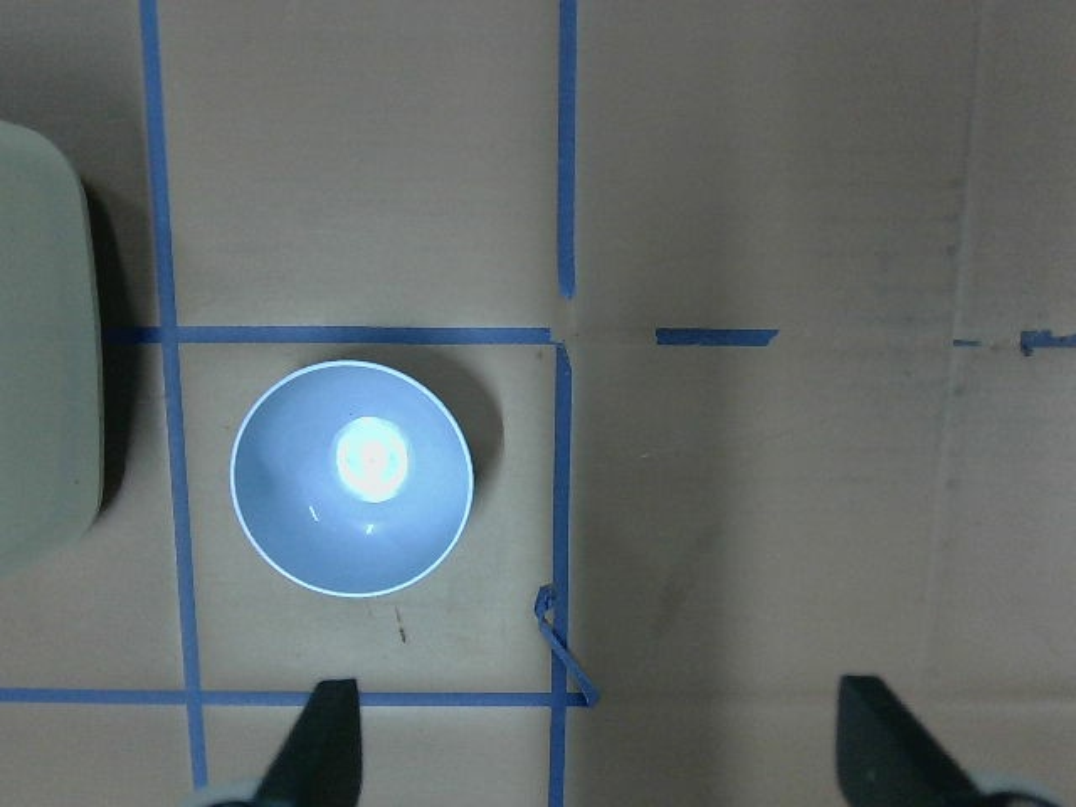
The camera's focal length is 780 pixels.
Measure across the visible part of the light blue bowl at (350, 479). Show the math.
True size ≈ 13.7 cm
Opposite edges: (266, 392), (437, 564)
Size in the image = √((437 - 266)² + (564 - 392)²) = 243 px
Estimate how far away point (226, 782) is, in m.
0.523
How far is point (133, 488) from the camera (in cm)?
49.1
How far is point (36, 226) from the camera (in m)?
0.398
